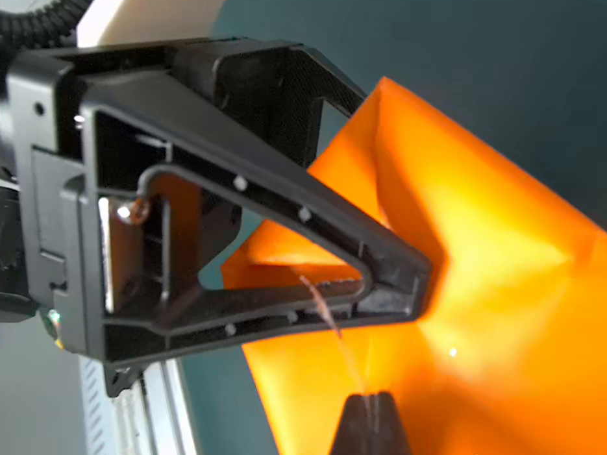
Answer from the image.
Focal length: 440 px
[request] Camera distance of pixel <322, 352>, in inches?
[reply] 4.6in
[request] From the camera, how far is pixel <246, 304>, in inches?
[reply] 4.4in
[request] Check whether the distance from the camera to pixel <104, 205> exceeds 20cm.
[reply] Nope
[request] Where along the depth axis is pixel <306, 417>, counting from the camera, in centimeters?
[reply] 11.5cm
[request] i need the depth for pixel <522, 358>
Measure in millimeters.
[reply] 92mm
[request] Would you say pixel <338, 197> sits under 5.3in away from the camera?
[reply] Yep
